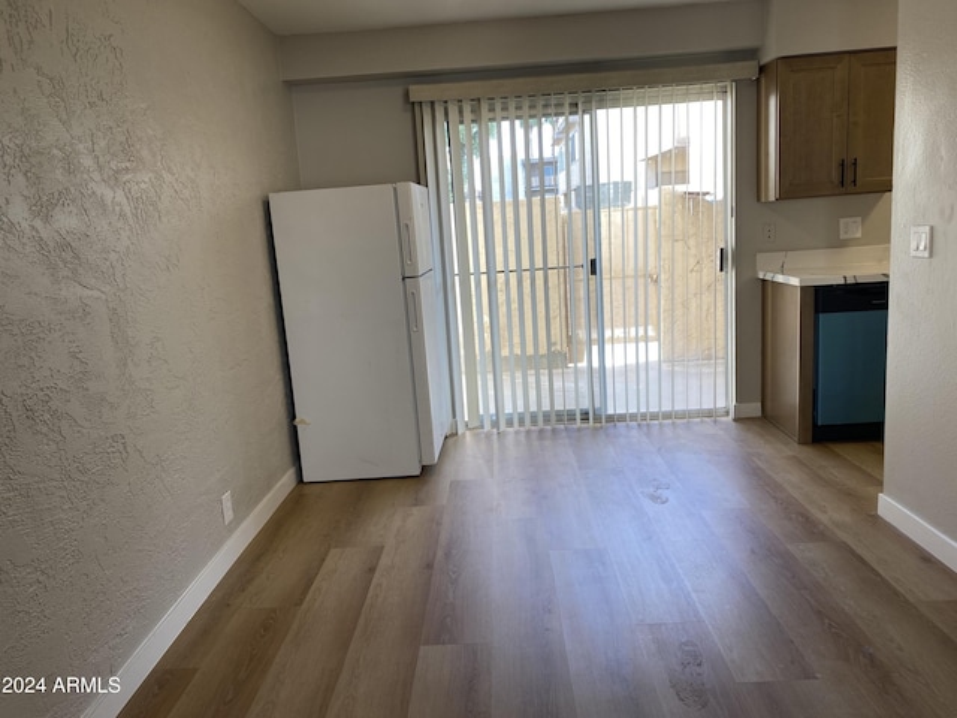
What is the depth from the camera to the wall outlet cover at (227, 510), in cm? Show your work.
Edges: (225, 491), (229, 524)
Actual size across the line of sight ≈ 13.5 cm
Size in the image = √((229 − 225)² + (524 − 491)²) = 33 px
Focal length ≈ 660 px
Depth = focal length × actual size ÷ size in the image = 660 × 13.5 ÷ 33 = 270.0 cm
